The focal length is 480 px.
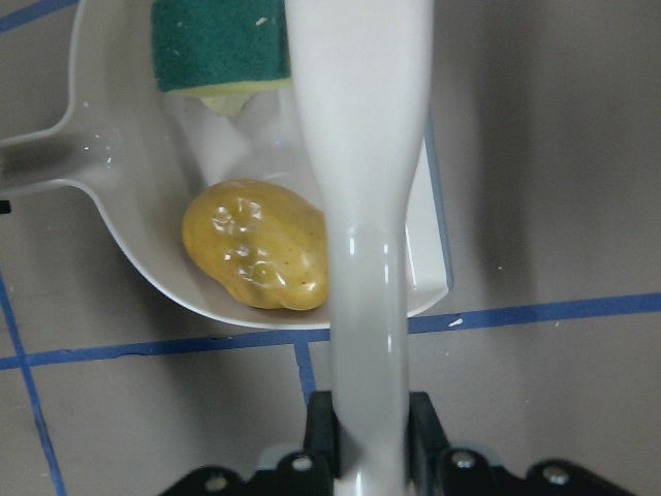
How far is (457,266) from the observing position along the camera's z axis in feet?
0.88

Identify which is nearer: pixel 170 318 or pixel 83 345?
pixel 170 318

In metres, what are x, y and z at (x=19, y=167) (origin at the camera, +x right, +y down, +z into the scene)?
(-0.168, -0.044, 0.256)

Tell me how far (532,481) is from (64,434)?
1.277 feet

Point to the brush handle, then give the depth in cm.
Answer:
(362, 197), 13.1 cm

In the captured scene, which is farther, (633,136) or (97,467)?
(97,467)

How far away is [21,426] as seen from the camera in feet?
1.30

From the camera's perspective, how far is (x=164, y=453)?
356mm

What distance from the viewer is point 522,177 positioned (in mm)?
249

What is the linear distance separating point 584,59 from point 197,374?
11.72 inches

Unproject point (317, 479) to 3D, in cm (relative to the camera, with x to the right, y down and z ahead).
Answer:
(-0.3, 5.2, 10.7)

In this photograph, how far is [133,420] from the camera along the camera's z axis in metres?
0.36

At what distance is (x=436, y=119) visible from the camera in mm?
255

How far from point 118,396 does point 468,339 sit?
25.9 centimetres

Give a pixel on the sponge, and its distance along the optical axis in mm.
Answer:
(218, 47), 177 mm

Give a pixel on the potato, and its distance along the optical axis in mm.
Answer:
(259, 259), 251 mm

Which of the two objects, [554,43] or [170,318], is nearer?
[554,43]

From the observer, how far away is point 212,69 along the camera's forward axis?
180mm

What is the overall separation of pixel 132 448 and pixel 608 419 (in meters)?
0.33

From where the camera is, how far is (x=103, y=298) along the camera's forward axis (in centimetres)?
34.4
